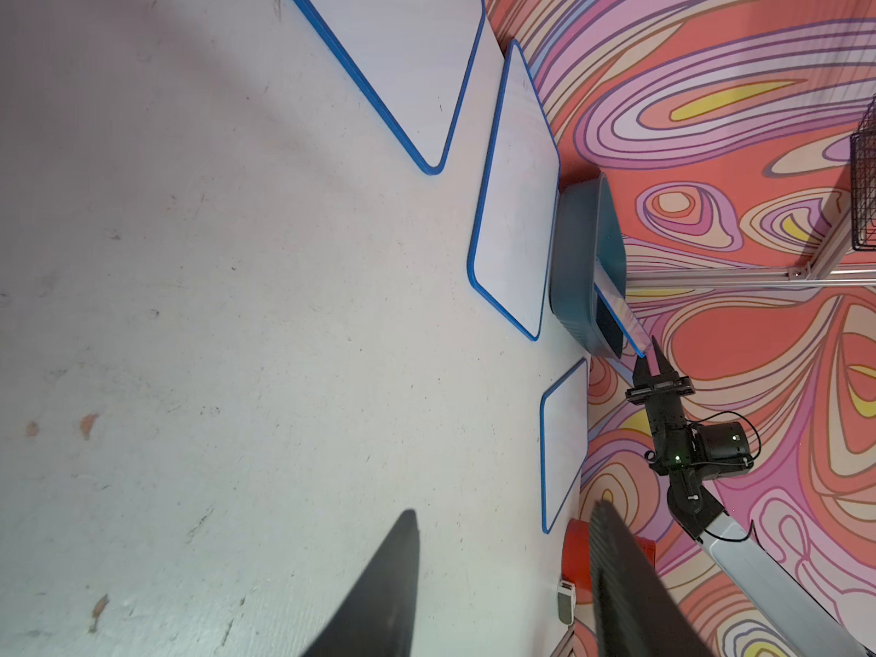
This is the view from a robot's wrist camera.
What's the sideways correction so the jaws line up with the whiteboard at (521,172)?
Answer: right by 4 centimetres
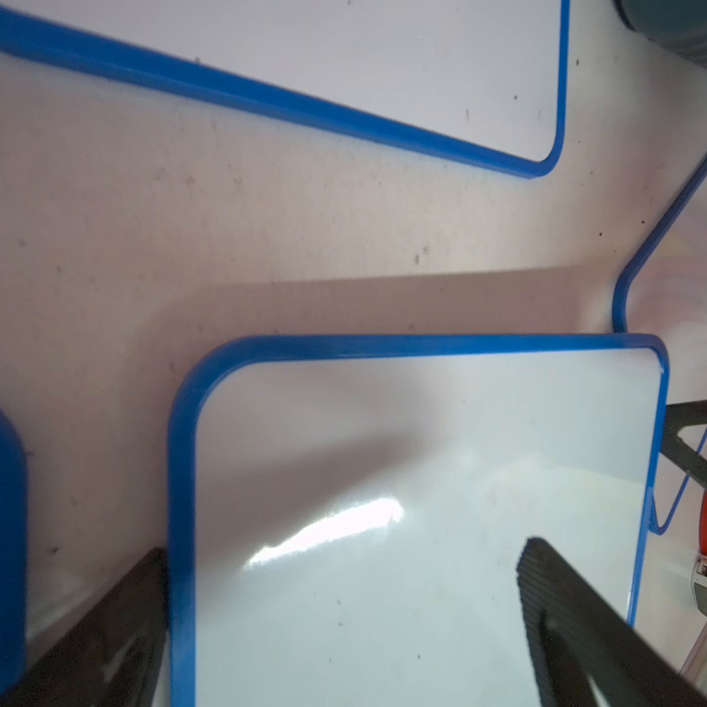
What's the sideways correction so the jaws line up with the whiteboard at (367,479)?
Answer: right by 1 centimetre
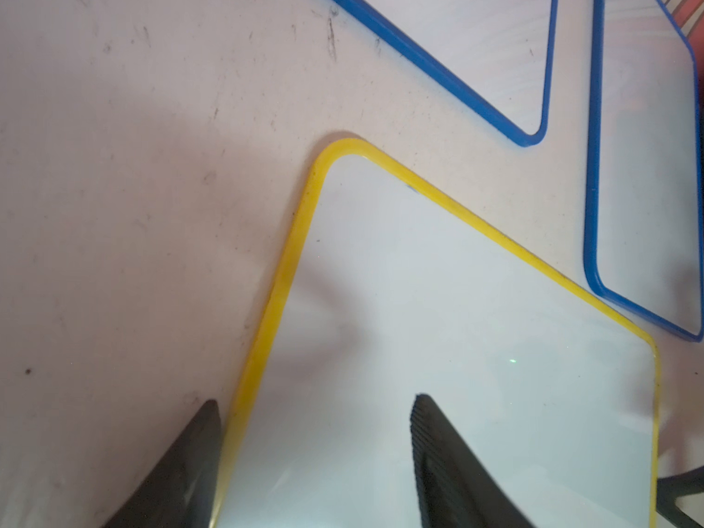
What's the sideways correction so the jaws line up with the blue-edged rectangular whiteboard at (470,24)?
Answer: right by 9 centimetres
